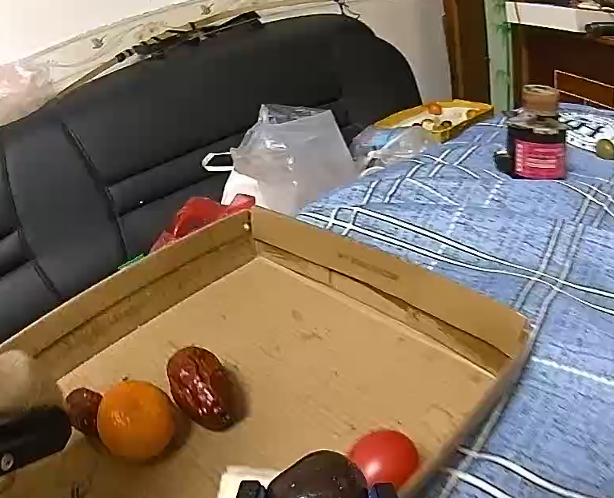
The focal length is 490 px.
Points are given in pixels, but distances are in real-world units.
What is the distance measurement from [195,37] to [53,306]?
0.734 meters

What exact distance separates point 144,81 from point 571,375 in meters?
1.053

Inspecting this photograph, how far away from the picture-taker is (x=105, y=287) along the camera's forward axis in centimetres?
27.2

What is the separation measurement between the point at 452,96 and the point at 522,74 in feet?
1.105

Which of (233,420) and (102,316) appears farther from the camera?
(102,316)

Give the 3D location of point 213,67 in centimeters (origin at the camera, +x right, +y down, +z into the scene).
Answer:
(-21.3, -43.4, 108.6)

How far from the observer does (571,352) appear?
0.745 ft

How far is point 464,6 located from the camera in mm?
1300

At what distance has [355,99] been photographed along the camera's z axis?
1225 mm

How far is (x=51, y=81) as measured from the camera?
99.2cm

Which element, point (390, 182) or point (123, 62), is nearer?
point (390, 182)

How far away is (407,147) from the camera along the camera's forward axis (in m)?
1.005

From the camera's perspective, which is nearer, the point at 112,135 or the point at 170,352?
the point at 170,352

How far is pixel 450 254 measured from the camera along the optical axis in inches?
12.93

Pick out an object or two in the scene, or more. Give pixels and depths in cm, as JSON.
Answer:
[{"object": "tan round fruit", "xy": [6, 382], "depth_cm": 15.3}, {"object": "red date", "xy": [202, 388], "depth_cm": 20.7}, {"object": "tomato", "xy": [387, 456], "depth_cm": 16.4}, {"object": "dark jar", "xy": [539, 145], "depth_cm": 39.9}, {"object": "shallow cardboard tray", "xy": [399, 288], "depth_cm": 25.9}]

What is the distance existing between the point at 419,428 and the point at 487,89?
58.60 inches

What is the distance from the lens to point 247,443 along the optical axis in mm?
205

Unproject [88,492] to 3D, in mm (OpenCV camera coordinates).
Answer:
(-99, 104, 183)
